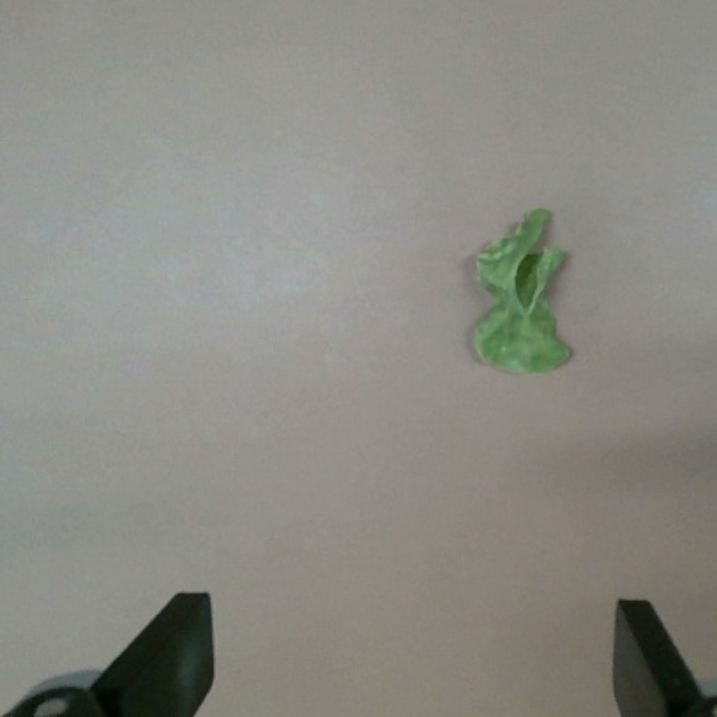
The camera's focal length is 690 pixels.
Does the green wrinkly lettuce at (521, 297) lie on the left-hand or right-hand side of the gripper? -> Right.
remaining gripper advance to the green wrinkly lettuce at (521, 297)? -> 364 millimeters.
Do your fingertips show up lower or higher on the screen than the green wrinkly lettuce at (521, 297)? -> Lower.
